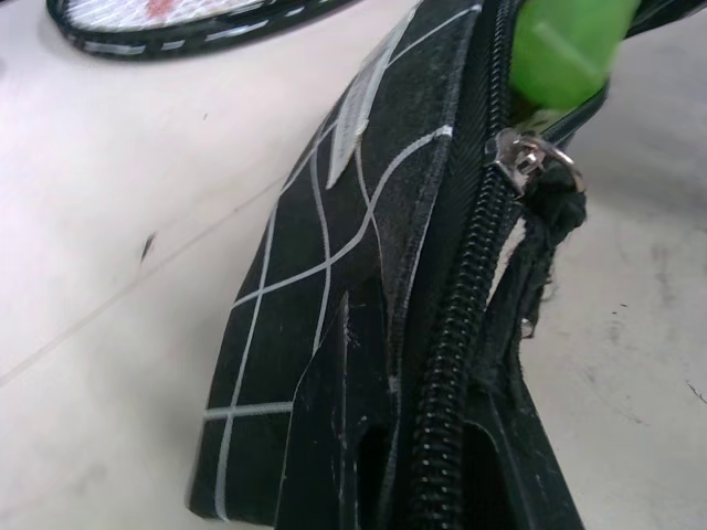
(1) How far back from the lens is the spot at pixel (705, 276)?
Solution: Approximately 143 millimetres.
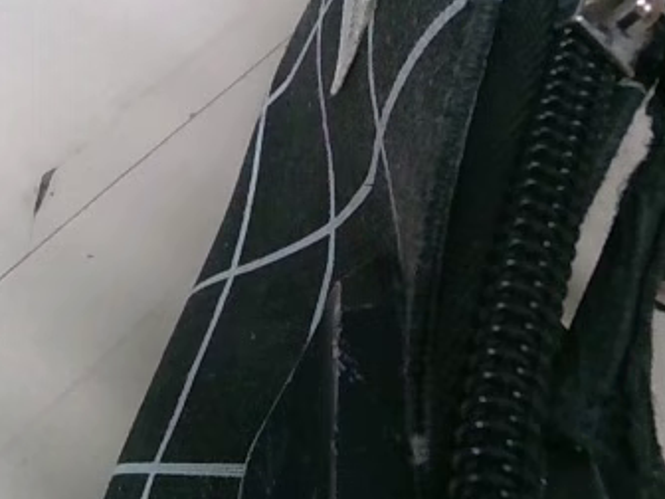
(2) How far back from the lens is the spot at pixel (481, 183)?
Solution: Approximately 67 millimetres.
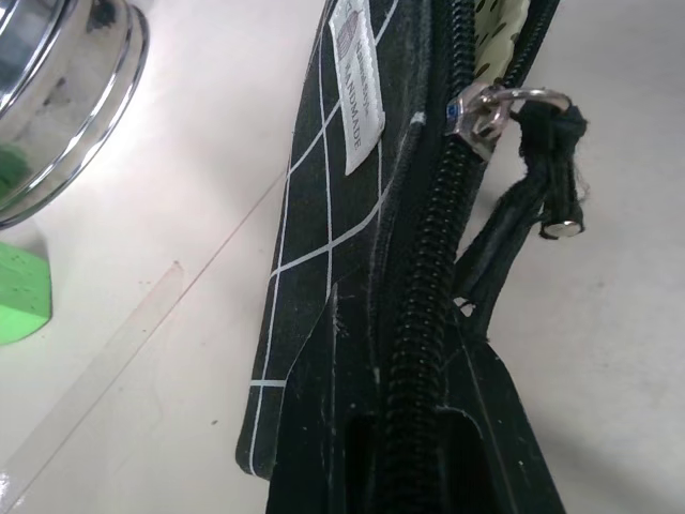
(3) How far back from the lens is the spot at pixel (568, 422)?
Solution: Approximately 101 millimetres.
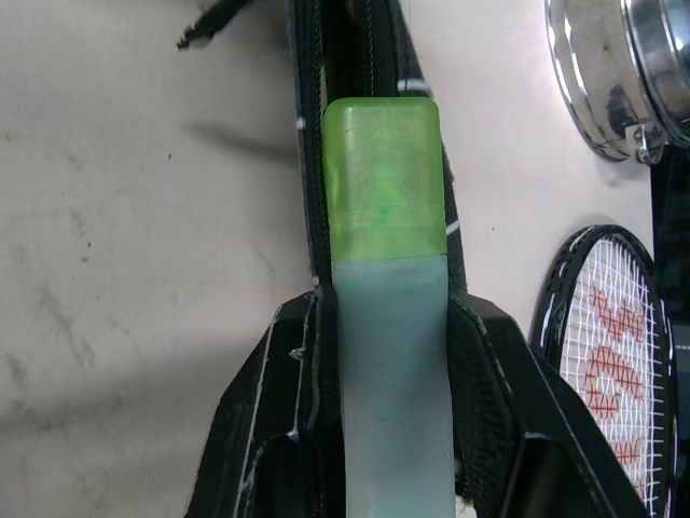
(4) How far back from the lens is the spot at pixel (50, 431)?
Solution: Approximately 113 millimetres.
